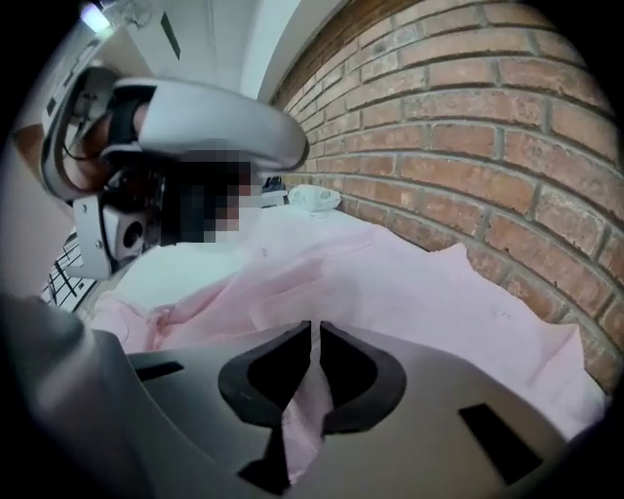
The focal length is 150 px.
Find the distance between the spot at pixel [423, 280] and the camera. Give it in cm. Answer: 16.8 centimeters
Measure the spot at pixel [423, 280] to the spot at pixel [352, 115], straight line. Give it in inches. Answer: 16.6 inches
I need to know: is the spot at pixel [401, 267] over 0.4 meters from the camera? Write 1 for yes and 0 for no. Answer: 0
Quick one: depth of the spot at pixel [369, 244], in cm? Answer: 25.7 centimeters
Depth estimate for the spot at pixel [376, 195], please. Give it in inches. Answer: 12.9 inches
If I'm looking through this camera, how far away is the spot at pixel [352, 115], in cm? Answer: 30.3 centimeters
